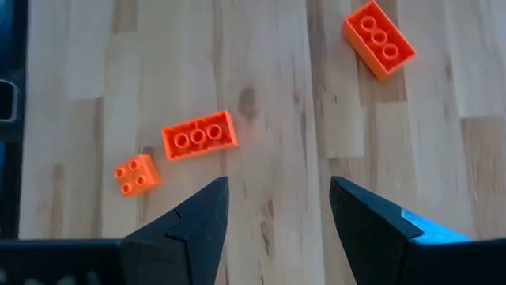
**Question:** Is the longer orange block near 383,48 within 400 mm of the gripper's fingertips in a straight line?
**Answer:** Yep.

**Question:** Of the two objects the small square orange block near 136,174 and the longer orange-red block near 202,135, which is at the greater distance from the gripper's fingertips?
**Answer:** The small square orange block.

